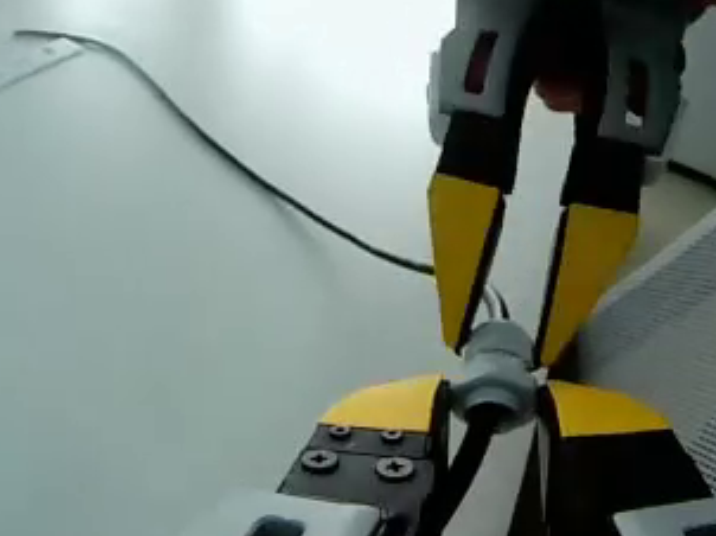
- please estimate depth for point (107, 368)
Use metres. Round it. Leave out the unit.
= 0.26
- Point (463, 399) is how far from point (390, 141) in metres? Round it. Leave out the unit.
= 0.39
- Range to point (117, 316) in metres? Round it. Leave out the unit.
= 0.29
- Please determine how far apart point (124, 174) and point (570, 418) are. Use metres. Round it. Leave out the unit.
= 0.38
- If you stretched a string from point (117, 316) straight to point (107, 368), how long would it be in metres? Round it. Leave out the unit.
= 0.04
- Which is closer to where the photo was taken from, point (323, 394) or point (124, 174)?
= point (323, 394)
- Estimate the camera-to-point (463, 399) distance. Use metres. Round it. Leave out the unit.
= 0.12
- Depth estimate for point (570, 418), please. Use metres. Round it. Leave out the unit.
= 0.09
